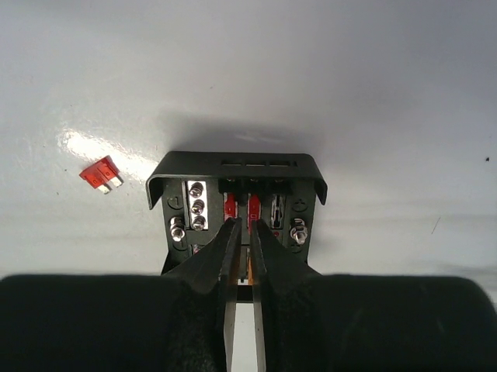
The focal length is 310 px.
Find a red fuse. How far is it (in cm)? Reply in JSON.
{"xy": [104, 170], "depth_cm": 17.6}
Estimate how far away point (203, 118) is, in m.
0.164
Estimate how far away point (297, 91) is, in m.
0.157
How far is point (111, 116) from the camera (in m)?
0.164
